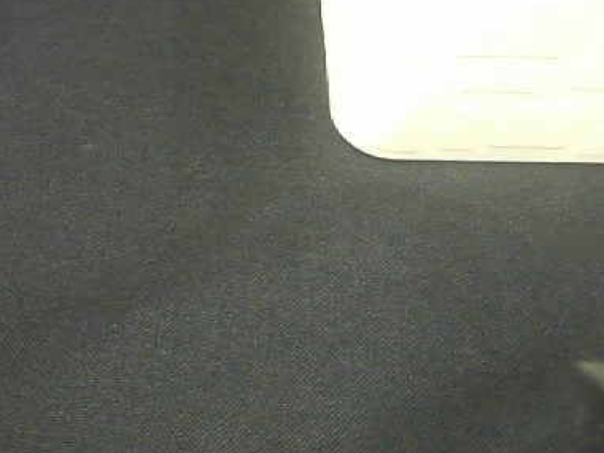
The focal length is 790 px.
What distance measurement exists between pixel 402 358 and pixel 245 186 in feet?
0.39

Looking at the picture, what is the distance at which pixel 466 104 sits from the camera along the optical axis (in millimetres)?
369

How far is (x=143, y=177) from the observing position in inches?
15.93

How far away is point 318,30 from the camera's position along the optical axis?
47.2cm

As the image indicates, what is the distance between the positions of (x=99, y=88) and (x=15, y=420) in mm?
191

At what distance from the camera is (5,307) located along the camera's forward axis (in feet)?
1.18

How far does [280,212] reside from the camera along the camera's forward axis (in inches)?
15.65

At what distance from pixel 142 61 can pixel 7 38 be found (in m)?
0.08

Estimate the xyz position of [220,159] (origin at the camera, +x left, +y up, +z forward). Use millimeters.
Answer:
(43, 35, 414)

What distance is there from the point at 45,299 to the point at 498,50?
22.8 cm

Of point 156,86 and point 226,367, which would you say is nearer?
point 226,367

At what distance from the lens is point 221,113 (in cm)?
43.1

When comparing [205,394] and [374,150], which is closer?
[205,394]

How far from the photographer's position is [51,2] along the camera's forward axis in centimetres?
47.3

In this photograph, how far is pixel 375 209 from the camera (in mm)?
402

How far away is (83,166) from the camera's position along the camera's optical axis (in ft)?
1.33

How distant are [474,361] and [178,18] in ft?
0.86

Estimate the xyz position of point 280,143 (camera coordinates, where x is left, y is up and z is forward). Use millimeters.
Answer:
(11, 44, 423)

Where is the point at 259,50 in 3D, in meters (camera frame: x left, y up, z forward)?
(0.025, 0.103, 0.461)

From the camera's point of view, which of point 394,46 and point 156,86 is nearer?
point 394,46

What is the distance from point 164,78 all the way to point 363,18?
15.1 centimetres
